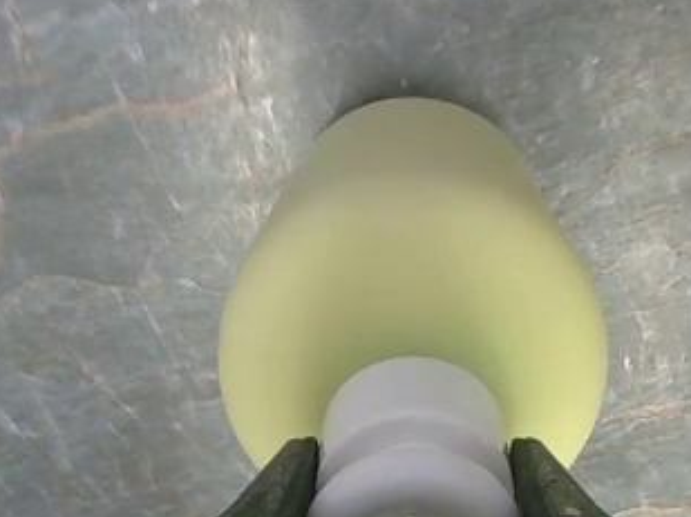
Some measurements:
The estimated depth of the yellow-green bottle seen at (412, 269) from the camera is 14.9 centimetres.
The range from the camera to the surface at (426, 278) is 14.9 centimetres.
Checking the surface at (423, 236) against the surface at (674, 334), the one with less depth is the surface at (423, 236).
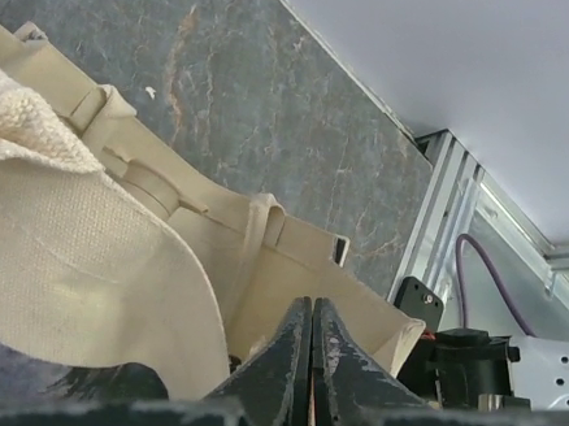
The estimated depth of the surface at (430, 160) from the camera is 65.4 centimetres.
The range from the camera to the surface at (430, 281) is 59.9 centimetres.
Checking the surface at (563, 381) against the surface at (291, 325), the one with less depth is the surface at (291, 325).
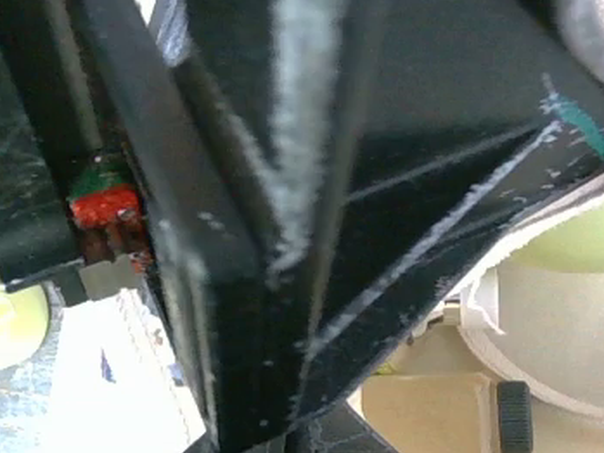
The estimated depth of the surface at (115, 173) from the camera is 8.4 centimetres.
The range from the camera to the black-capped bottle seen at (440, 421) is 29.5 centimetres.
Checking the surface at (582, 268) against the surface at (528, 40), the one with less depth is the surface at (528, 40).
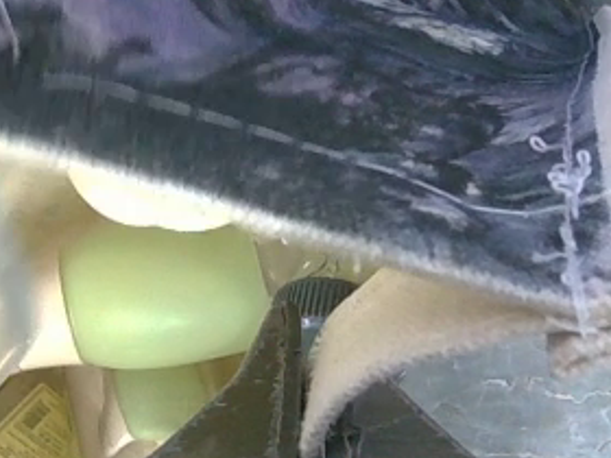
The estimated depth of the surface at (134, 308) from the camera is 31.8 centimetres.
The range from the camera to the surface at (470, 371) is 41.9 centimetres.
Checking the surface at (99, 288) against the surface at (430, 456), the one with less depth is the surface at (430, 456).
